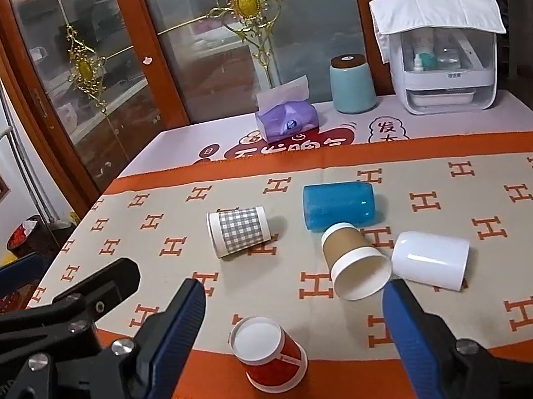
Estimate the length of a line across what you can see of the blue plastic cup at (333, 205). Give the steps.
True size ~ 10.3 cm
Opposite edges: (303, 209), (374, 202)
Size in the image = sqrt((374 - 303)**2 + (209 - 202)**2) = 71 px
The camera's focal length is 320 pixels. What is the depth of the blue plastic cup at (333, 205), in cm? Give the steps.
Depth = focal length * true size / size in the image = 320 * 10.3 / 71 = 46.4 cm
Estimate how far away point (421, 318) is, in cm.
9.2
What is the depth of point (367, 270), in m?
0.372
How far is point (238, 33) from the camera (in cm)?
80.0
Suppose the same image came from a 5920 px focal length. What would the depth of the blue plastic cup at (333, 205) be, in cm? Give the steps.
Depth = focal length * true size / size in the image = 5920 * 10.3 / 71 = 858.8 cm
